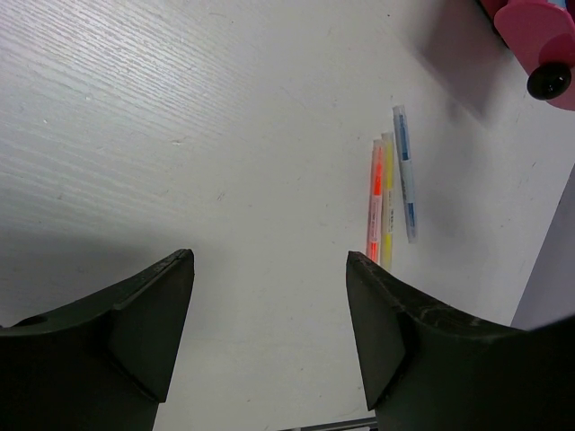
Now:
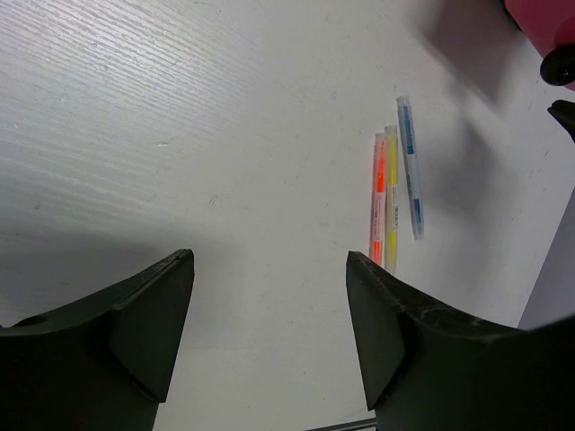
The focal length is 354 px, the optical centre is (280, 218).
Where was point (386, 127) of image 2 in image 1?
[383, 134]
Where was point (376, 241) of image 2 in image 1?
[373, 243]
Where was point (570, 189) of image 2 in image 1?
[557, 200]
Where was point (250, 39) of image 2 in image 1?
[259, 48]
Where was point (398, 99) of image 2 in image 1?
[394, 108]
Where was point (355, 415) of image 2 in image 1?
[349, 414]
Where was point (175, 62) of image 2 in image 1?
[190, 67]
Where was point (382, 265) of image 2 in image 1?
[380, 265]
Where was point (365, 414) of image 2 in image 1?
[359, 413]
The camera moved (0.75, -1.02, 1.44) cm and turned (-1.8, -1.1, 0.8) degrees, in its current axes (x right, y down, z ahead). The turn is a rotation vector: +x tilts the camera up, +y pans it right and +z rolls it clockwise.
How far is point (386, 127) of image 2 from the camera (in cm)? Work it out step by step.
Same point in image 1: (383, 134)
Lens distortion: small
With the camera's turn undone = (383, 134) rotated by (1.8, 1.1, -0.8) degrees = (390, 120)
Shift in y = 120 - 127 = -7 px, too small to triangulate
Depth ~ 31.1 cm
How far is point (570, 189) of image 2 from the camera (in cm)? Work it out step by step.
Same point in image 1: (557, 200)
Lens distortion: small
With the camera's turn undone = (557, 200) rotated by (1.8, 1.1, -0.8) degrees = (568, 184)
Shift in y = 184 - 189 = -5 px, too small to triangulate
Depth ~ 60.6 cm
